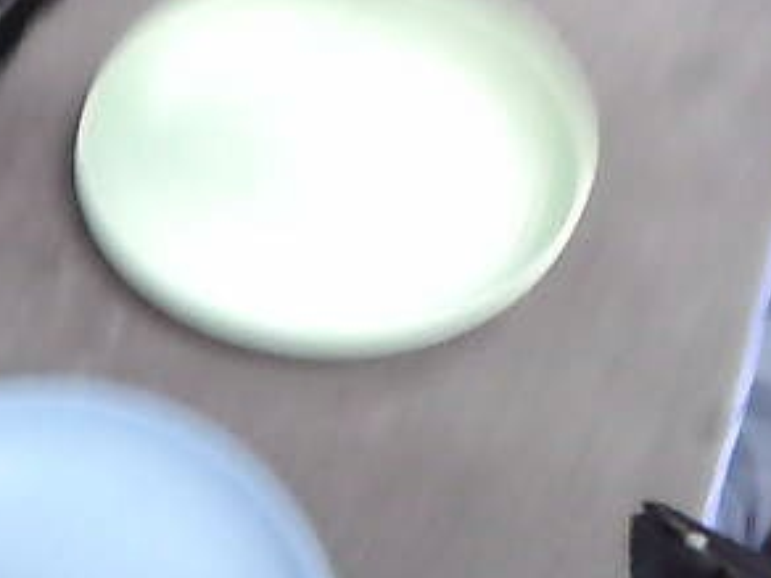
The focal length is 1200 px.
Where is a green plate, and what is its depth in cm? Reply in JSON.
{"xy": [336, 149], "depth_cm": 49.3}
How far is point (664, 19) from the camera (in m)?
0.524
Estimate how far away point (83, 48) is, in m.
0.536
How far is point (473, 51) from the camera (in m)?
0.517
